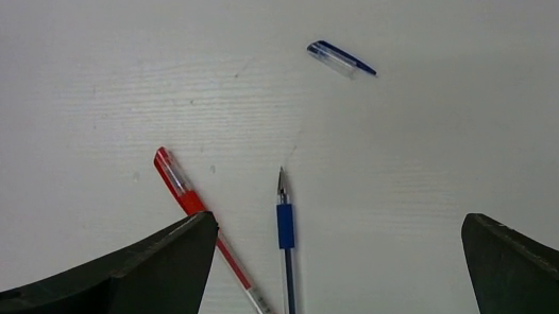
Q: In image pixel coordinates, with x growing rightward, does the blue pen near (x=284, y=208) have a larger x value than the red pen near (x=173, y=175)?
A: Yes
Q: Copying the photo's arrangement of the blue pen near (x=284, y=208) and the red pen near (x=173, y=175) onto a shelf, which side would the red pen near (x=173, y=175) occupy, left or right?
A: Left
